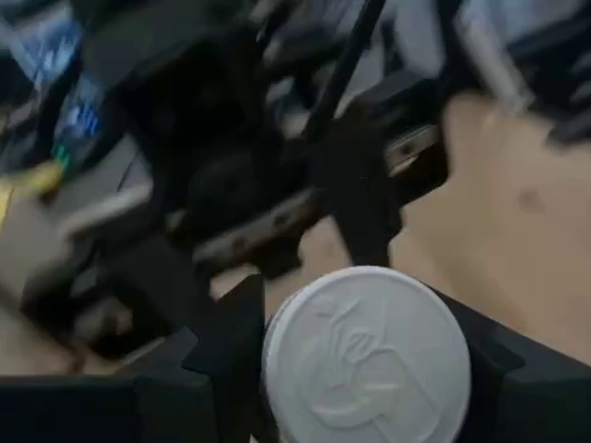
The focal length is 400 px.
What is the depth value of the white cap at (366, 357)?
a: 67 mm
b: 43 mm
a: 67 mm
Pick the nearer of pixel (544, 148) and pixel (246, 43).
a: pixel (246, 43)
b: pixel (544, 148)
a: pixel (246, 43)
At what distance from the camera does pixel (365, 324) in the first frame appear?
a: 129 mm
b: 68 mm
b: 68 mm
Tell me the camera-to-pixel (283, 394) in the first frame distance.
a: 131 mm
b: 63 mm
b: 63 mm
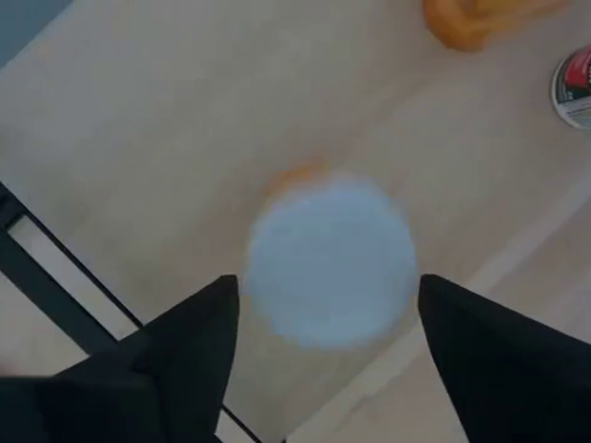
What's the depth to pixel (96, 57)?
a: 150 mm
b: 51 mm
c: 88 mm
a: 150 mm
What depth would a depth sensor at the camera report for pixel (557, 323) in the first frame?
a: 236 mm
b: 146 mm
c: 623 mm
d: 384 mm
a: 236 mm
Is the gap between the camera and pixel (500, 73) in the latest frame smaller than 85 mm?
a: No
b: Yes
a: No
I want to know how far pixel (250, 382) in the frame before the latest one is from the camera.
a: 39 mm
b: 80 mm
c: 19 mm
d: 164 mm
b: 80 mm
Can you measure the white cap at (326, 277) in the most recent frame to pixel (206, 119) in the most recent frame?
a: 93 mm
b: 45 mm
a: 93 mm
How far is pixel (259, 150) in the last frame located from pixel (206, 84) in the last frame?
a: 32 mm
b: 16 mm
a: 32 mm
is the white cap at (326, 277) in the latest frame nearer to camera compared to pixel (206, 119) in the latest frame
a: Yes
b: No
a: Yes
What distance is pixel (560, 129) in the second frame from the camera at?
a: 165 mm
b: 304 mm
a: 165 mm
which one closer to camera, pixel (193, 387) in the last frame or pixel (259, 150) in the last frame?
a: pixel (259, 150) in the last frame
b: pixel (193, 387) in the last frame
b: pixel (193, 387) in the last frame
